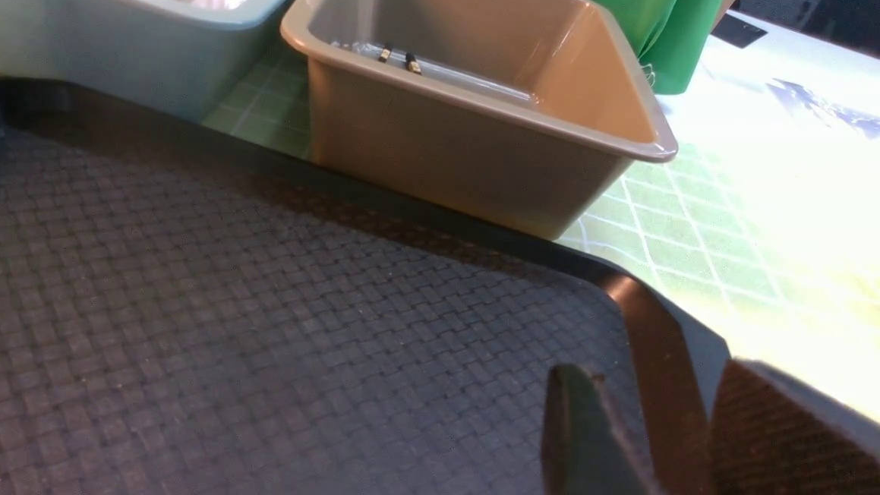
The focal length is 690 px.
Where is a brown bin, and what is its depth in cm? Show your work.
Pixel: (503, 135)
Endpoints: (282, 26), (674, 154)
Size in the image = sqrt((674 - 282)^2 + (154 - 26)^2) = 412 px
True size: about 22.2 cm
Depth = focal length * true size / size in the image = 690 * 22.2 / 412 = 37.2 cm
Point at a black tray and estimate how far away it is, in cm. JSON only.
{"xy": [213, 323], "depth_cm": 30.7}
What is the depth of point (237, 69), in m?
0.464
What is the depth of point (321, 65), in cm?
36.6
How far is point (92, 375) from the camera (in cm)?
26.8
